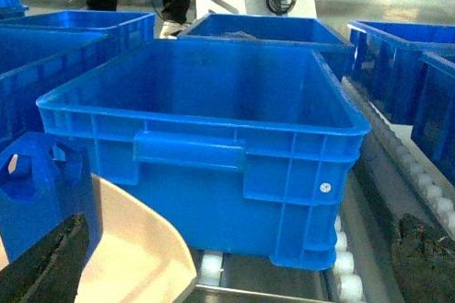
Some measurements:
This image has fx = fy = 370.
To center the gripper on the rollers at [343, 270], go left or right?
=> Right.
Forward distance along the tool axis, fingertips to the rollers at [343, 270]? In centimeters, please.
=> 20.7cm.
